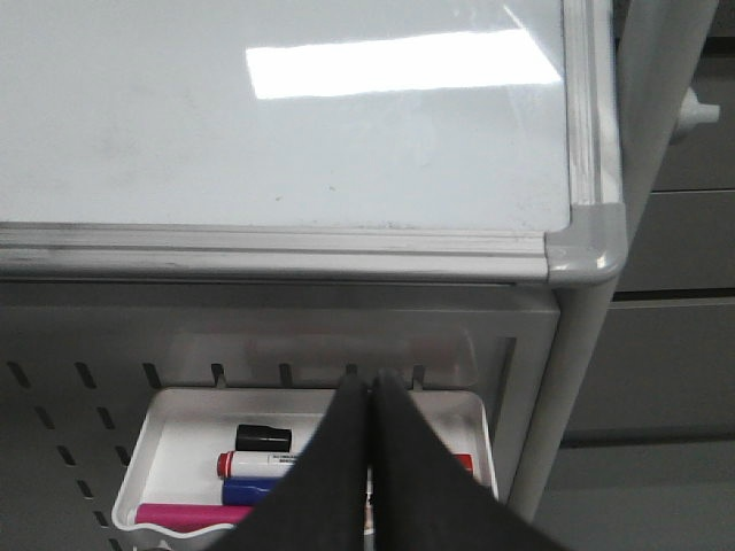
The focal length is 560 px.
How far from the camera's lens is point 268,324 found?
30.6 cm

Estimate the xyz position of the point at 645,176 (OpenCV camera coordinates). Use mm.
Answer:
(115, -37, 238)

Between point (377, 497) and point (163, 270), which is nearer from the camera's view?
point (377, 497)

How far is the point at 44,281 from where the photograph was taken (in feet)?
0.783

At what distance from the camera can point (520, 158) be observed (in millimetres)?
235

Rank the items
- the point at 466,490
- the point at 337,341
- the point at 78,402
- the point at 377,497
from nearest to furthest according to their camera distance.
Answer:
the point at 466,490
the point at 377,497
the point at 337,341
the point at 78,402

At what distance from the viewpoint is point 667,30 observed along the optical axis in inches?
8.06

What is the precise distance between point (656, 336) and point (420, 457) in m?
0.977

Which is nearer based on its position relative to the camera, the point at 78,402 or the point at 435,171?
the point at 435,171

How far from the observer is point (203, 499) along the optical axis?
0.314 m

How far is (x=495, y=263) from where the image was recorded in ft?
0.736

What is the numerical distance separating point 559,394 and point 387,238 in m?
0.168

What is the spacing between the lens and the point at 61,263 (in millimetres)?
224

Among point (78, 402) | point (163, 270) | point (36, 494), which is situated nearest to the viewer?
point (163, 270)

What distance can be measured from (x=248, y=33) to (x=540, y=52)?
0.125 m

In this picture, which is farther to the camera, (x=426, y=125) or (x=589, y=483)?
(x=589, y=483)

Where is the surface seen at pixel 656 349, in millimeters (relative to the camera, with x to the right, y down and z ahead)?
(480, 145, 957)

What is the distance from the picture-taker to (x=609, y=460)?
45.68 inches

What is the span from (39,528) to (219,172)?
1.363 feet

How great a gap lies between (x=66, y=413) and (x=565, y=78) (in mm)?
360

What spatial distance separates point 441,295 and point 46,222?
181mm

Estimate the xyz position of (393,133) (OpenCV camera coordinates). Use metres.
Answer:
(0.009, -0.055, 0.238)

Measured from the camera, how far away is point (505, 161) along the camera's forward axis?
235 mm
